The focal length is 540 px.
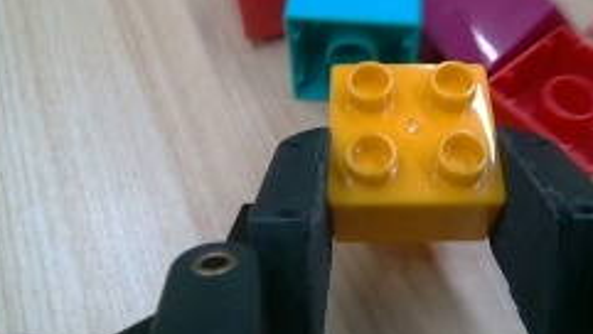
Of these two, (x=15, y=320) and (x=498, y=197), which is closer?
(x=498, y=197)

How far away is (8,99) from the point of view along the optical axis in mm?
155

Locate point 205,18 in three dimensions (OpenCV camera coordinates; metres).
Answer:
(-0.027, -0.046, 0.166)

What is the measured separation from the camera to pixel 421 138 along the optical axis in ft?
0.29

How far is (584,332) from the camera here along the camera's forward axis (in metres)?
0.07

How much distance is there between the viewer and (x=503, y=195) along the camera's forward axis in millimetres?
83

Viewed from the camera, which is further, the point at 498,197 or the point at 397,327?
the point at 397,327

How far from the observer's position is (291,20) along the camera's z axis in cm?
12.3

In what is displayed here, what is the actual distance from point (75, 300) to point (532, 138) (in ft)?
0.33

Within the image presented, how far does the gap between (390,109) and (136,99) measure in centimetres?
8.5

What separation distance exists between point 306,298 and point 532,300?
0.03 m

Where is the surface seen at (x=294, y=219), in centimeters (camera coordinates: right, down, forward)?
(0.0, 0.7, 7.1)

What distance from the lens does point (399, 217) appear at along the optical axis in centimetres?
8.6

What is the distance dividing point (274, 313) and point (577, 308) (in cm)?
4.2

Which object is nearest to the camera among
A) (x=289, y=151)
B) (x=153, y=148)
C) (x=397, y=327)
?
(x=289, y=151)

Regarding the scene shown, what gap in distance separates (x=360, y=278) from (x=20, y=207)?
8.3 centimetres

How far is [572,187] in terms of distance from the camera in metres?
0.07

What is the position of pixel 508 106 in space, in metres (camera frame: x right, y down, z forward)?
(0.048, -0.014, 0.116)

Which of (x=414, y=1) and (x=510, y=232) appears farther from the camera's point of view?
(x=414, y=1)

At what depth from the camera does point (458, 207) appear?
8.3 cm

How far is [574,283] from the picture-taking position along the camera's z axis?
0.225ft

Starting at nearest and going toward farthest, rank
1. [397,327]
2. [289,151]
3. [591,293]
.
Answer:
[591,293]
[289,151]
[397,327]

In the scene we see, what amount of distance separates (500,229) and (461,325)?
3.7cm
